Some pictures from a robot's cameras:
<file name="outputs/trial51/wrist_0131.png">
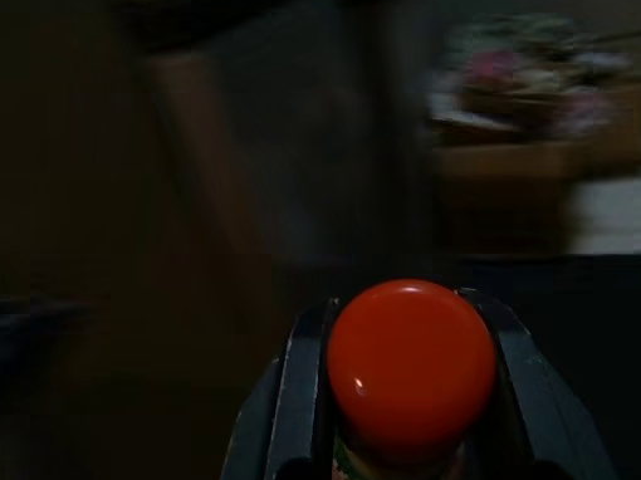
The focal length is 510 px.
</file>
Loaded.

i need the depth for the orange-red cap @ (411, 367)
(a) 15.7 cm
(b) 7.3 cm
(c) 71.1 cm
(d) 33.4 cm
b
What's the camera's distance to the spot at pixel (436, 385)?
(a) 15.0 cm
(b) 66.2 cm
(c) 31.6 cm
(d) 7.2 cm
d
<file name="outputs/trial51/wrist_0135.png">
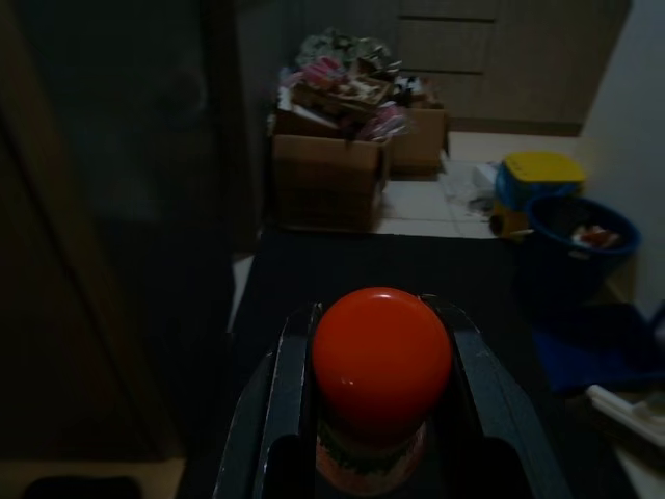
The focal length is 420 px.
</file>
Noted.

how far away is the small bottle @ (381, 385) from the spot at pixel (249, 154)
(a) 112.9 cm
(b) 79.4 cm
a
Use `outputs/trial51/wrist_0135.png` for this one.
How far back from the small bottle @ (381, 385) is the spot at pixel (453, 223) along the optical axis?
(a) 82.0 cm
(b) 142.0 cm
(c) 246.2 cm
b
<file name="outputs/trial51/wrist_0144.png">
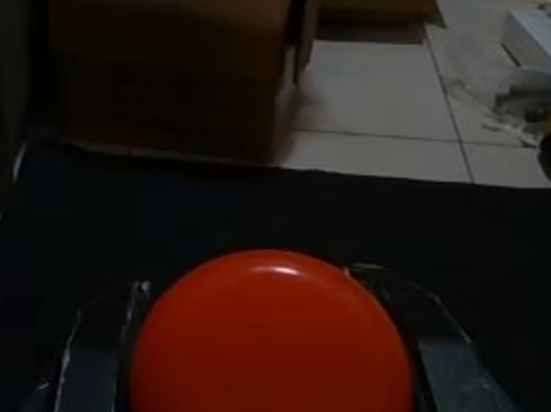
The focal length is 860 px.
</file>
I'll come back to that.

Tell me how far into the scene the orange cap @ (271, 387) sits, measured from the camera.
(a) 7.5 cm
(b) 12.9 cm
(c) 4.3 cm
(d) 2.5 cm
a
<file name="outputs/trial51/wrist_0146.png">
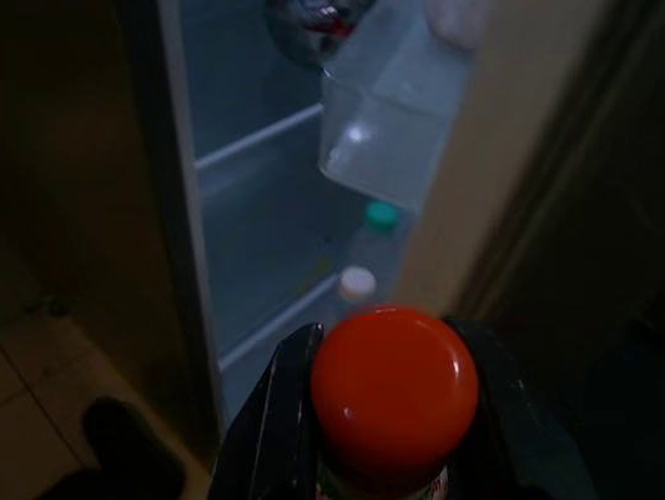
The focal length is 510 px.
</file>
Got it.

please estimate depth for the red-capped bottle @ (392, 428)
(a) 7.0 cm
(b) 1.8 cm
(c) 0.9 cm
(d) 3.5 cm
a
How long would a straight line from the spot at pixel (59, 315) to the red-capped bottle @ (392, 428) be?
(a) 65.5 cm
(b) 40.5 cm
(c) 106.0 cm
c
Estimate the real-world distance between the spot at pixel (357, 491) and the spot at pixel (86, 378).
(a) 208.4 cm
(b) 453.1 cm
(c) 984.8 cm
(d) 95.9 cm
d
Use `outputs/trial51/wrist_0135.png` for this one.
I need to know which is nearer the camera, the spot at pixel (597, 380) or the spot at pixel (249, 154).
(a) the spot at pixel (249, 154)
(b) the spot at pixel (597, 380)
b
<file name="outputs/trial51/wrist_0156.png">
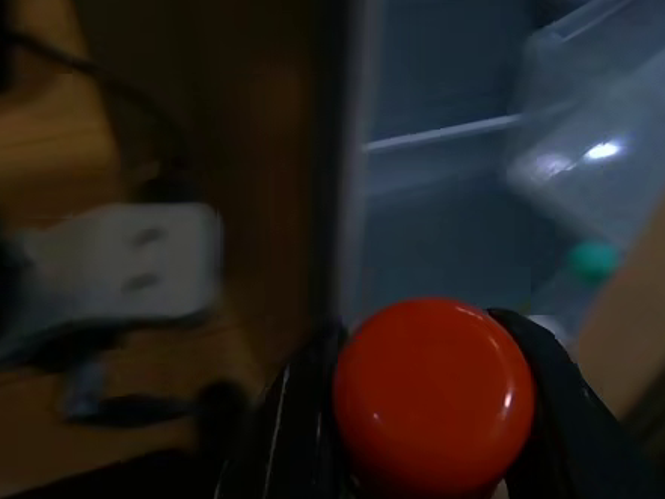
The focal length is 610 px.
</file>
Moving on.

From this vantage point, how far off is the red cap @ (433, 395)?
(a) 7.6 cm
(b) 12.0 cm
a
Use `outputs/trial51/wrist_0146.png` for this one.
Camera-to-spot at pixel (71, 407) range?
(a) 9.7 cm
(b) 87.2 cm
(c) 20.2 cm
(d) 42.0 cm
b
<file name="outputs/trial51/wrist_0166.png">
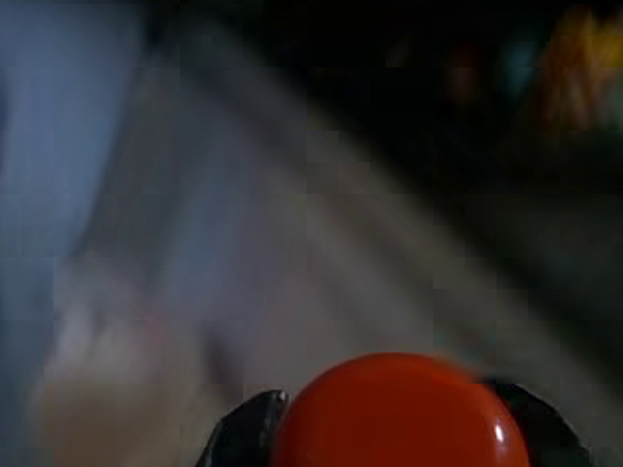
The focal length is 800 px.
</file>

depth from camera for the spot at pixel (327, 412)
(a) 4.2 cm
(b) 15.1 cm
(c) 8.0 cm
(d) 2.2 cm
c
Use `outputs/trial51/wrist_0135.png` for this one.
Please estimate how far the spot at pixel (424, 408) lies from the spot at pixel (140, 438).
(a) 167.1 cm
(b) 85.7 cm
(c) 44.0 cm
b
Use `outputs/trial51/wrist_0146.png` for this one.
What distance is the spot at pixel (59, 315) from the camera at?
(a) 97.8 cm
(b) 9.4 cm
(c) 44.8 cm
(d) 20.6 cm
a
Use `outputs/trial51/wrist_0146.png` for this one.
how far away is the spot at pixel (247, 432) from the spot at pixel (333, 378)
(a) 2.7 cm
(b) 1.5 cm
b
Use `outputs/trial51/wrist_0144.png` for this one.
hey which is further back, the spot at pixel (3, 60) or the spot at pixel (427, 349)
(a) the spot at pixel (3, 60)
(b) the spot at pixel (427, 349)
a
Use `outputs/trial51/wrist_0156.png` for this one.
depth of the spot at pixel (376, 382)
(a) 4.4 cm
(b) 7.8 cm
b
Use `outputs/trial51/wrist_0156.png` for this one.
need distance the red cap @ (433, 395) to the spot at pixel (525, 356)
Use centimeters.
1.6 cm.
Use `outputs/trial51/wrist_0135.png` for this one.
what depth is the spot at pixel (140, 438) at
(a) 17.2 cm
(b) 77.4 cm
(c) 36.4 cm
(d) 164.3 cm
b
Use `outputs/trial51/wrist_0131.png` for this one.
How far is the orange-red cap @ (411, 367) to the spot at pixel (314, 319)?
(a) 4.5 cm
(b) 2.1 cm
b
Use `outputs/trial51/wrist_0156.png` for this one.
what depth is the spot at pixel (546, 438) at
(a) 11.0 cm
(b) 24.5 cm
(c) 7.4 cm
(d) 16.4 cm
c
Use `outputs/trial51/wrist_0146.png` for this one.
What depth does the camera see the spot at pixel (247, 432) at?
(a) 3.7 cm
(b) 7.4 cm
b
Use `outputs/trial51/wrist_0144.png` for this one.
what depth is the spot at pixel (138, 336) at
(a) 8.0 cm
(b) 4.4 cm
a
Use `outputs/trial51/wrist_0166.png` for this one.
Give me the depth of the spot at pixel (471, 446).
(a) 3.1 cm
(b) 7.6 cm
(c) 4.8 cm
b
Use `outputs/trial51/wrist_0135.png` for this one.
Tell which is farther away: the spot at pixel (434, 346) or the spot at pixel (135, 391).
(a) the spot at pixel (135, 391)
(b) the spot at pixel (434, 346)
a
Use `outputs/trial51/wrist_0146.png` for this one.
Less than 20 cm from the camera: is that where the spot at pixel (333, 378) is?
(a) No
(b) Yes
b
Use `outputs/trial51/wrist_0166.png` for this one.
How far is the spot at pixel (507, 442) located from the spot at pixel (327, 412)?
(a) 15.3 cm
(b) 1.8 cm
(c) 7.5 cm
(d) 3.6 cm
b
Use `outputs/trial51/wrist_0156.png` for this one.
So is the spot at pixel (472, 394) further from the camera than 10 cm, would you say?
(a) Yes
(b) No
b
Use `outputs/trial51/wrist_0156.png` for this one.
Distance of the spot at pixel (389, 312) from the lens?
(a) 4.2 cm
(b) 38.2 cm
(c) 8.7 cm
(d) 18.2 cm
c
